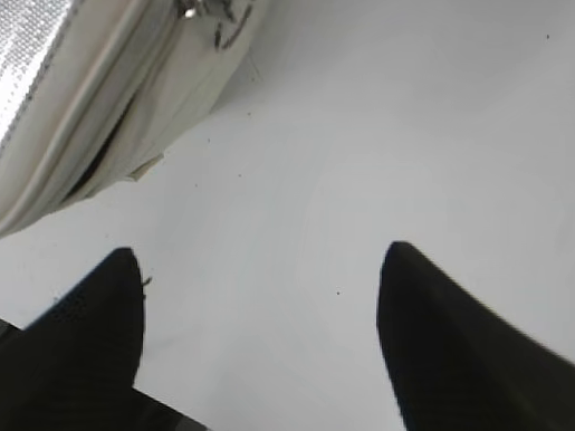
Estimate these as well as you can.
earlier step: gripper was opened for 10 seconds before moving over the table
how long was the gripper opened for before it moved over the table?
it was opened for 10 seconds.
Let me know the depth of the point at 472,164.
Close to 26.9 cm.
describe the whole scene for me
the camera looks down at a mostly bare white surface with a few small dark specks and marks on it. a pale, soft-looking item with a silvery textured part pokes in from the upper left, and two dark gripper fingers reach in from the bottom.
Give the depth of the bag located at 54,73 relative to the camera.
Somewhere near 13.9 cm.
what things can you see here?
there's a pale bag-like item with a shiny textured part, a white surface with small dark marks, and two dark gripper fingers.
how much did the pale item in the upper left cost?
i can't tell what it cost from a photo.
